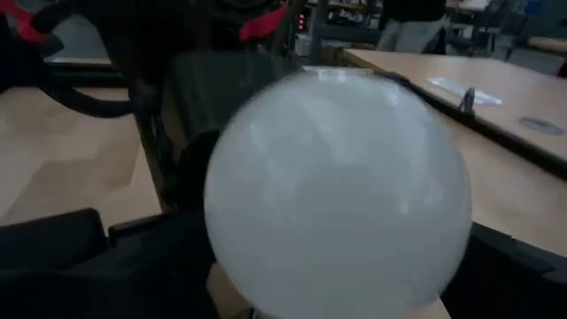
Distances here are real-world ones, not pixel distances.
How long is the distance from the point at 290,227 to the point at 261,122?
25 mm

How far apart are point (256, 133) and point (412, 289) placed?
0.049 meters

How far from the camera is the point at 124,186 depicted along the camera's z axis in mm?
271

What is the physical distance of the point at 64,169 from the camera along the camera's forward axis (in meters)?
0.280

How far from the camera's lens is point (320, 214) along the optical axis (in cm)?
6.0

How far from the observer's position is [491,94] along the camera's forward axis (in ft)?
2.089

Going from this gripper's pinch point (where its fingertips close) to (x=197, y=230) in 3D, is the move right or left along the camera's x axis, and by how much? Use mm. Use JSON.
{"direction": "left", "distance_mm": 36}

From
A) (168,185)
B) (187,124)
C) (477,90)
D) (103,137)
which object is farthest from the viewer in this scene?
(477,90)

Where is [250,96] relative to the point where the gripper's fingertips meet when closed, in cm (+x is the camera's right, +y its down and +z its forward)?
(-2.4, -4.4, 0.6)

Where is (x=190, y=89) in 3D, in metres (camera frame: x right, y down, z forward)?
(-0.035, -0.027, 0.108)

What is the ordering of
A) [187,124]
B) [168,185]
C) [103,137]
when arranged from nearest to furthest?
[187,124], [168,185], [103,137]

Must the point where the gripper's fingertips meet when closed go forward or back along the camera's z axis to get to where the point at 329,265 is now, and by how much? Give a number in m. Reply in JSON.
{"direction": "back", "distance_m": 0.048}

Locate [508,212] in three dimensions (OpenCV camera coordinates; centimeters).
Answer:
(23.4, 5.4, 29.9)

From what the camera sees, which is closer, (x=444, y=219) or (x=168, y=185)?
(x=444, y=219)

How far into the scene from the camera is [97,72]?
0.462 meters

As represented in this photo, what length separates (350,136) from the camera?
62mm

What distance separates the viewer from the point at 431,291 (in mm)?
66

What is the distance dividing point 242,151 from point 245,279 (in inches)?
1.20

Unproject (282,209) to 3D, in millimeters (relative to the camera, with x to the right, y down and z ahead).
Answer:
(0, 10, 62)

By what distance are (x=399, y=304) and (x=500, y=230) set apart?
0.897ft

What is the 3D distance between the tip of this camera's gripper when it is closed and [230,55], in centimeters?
7.2

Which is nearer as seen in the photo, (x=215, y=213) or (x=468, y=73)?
(x=215, y=213)

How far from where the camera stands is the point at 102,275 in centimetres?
5.4

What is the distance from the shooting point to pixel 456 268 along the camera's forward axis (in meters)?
0.073

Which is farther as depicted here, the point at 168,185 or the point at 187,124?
the point at 168,185

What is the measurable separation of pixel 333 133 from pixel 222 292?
16.6cm

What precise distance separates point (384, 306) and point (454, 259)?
0.82 inches
